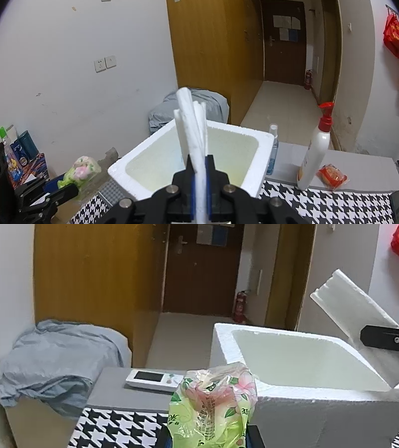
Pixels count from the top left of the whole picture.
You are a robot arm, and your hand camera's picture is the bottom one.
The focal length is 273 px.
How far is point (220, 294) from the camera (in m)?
3.907
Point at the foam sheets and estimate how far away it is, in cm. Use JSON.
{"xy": [351, 312], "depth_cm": 21.5}
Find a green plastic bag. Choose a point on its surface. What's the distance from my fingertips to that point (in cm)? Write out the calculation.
Where the fingertips would meet: pixel (207, 434), depth ≈ 13.1 cm
Green plastic bag: pixel (210, 436), depth ≈ 11.0 cm
Ahead = object depth − fingertip depth = 11.0 − 13.1 = -2.1 cm
Right of the fingertips ≈ 0.1 cm
Down from the fingertips ≈ -0.5 cm
Straight-line distance = √(ahead² + right² + down²) = √((-2.1)² + 0.1² + (-0.5)²) = 2.2 cm
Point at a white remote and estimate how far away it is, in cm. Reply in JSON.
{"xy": [153, 380], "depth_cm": 47.9}
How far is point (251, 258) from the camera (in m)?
3.649
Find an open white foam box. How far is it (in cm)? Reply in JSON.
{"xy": [321, 413], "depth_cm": 18.6}
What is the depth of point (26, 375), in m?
0.920
